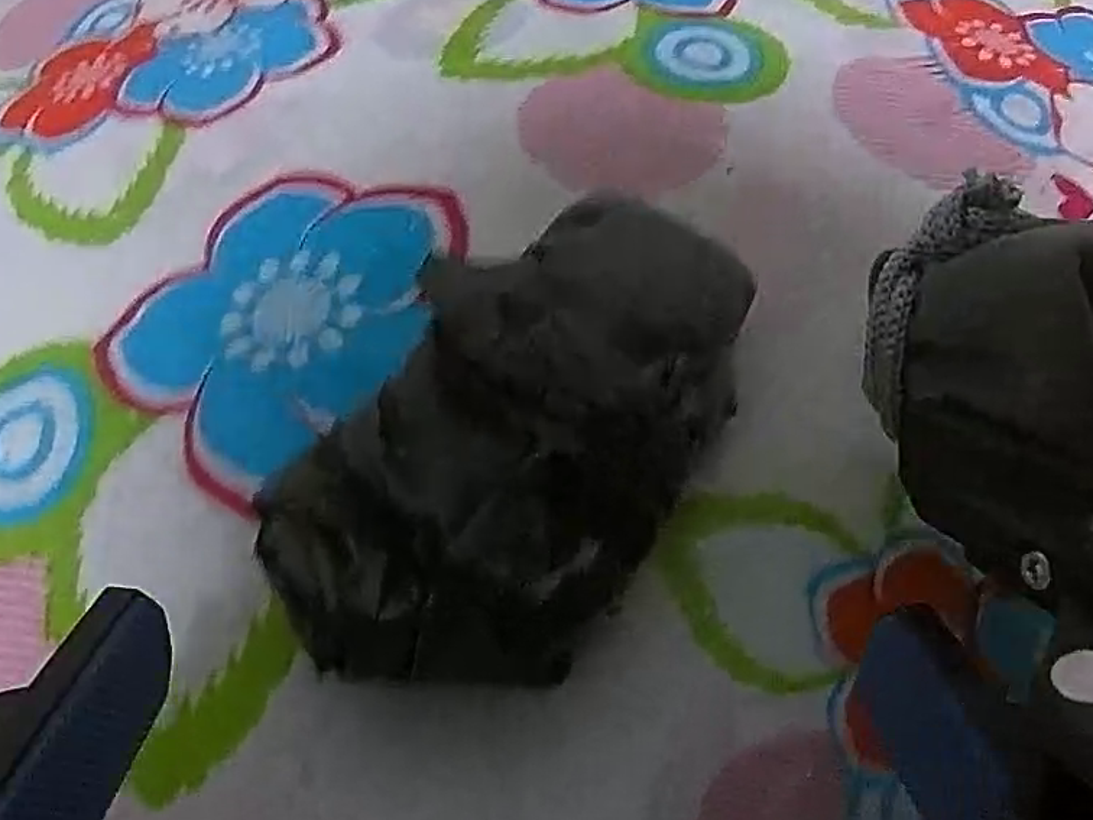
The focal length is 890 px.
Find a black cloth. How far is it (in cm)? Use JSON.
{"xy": [489, 504], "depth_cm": 12.0}
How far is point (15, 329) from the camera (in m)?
0.19
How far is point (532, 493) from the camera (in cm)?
12.1
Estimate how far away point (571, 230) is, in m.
0.16
